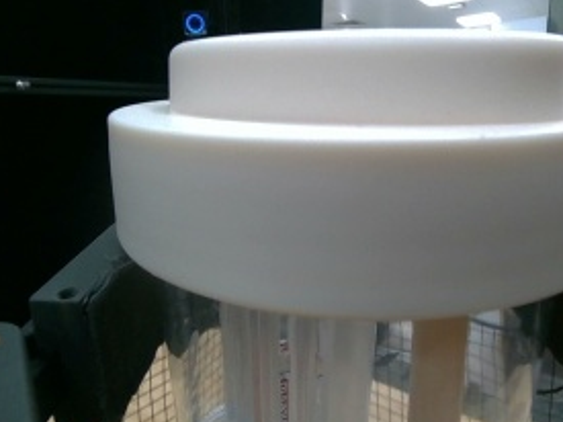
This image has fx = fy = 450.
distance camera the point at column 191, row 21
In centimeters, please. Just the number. 142
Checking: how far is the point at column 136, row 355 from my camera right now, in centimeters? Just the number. 8
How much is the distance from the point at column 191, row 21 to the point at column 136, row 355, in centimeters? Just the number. 150
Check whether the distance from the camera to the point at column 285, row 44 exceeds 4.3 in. No
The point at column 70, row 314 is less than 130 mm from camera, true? Yes
